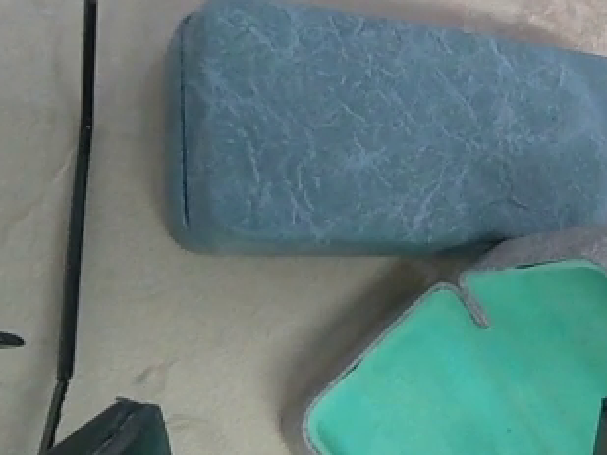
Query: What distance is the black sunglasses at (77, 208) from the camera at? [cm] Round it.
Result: roughly 20 centimeters
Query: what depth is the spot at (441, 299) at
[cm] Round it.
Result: roughly 23 centimeters
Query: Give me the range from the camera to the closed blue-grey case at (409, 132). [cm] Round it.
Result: roughly 21 centimeters
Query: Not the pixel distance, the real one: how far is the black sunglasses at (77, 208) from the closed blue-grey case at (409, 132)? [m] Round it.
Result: roughly 0.09 meters
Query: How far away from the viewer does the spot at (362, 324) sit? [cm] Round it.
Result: roughly 23 centimeters
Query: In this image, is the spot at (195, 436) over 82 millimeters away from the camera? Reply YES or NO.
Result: YES
